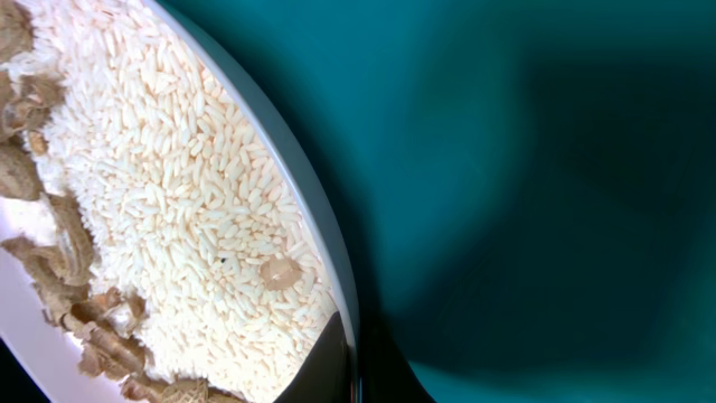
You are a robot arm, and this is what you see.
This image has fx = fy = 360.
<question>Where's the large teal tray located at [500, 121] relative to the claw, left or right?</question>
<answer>Right.</answer>
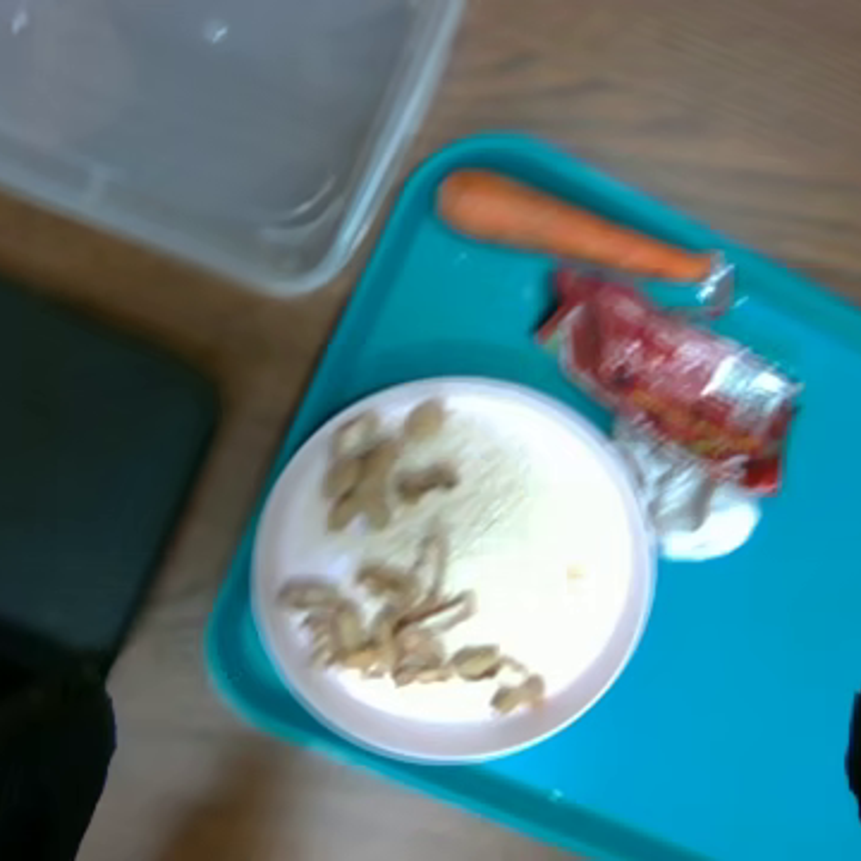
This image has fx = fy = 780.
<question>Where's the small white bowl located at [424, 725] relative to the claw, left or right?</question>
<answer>Left.</answer>
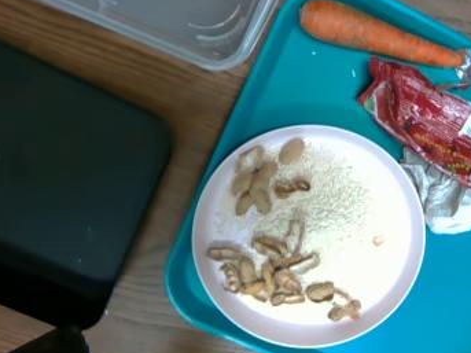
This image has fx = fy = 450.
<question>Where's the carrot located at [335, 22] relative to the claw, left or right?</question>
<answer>Right.</answer>
